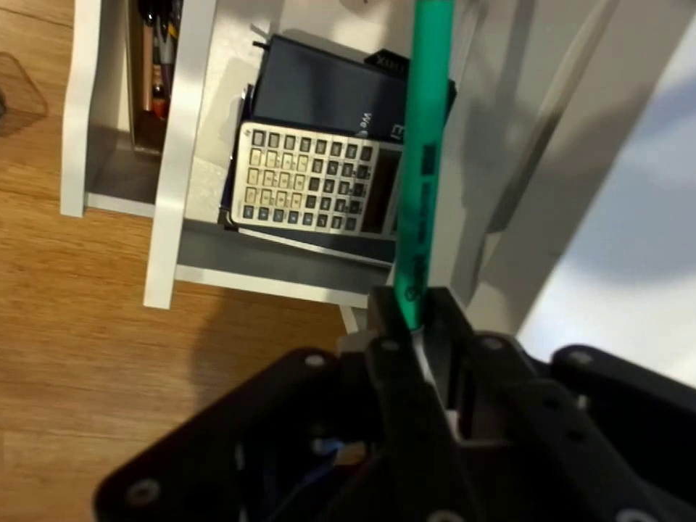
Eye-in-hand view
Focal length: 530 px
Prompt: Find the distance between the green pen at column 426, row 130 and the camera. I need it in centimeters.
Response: 14.0 cm

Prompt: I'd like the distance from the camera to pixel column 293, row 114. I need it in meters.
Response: 0.349 m

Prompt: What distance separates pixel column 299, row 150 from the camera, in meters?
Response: 0.350 m

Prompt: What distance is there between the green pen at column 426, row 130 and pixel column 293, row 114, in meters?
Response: 0.225 m

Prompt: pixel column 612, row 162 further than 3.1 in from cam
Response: yes

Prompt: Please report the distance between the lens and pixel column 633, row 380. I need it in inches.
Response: 4.5 in

